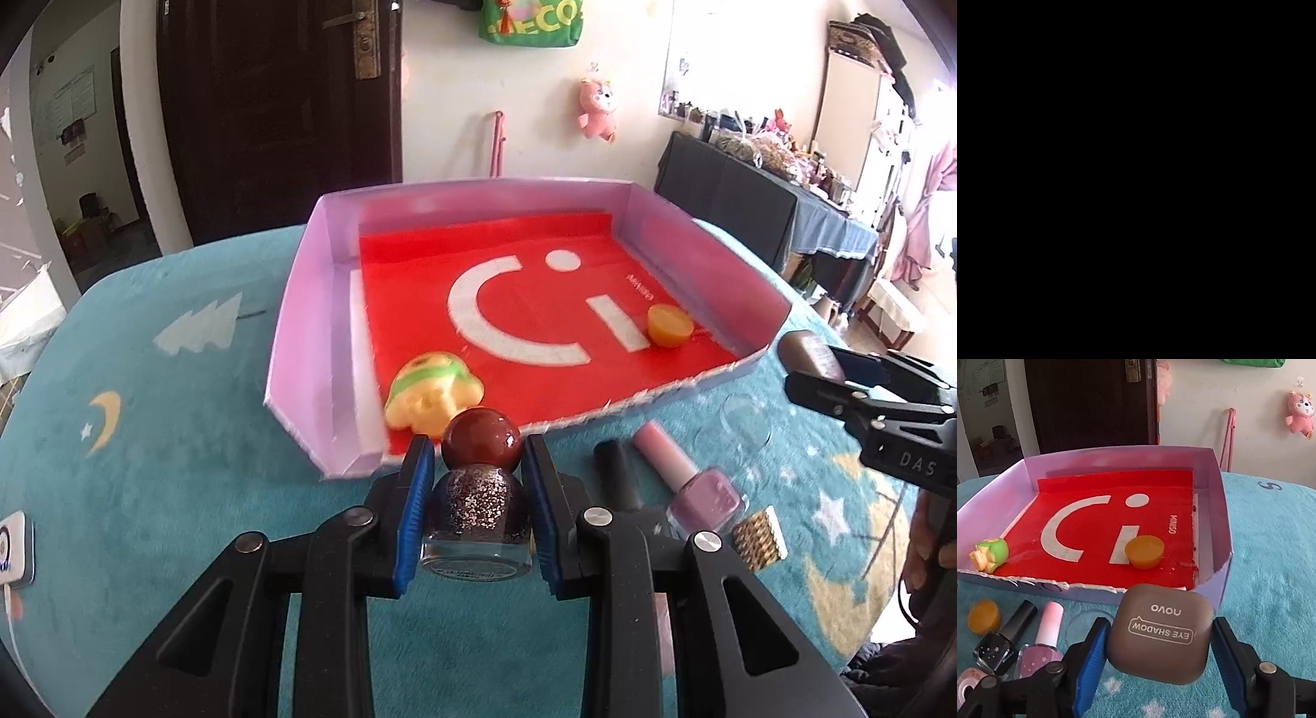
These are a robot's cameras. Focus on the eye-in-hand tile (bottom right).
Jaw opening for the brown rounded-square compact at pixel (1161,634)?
0.046 m.
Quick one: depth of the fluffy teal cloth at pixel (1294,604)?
0.188 m.
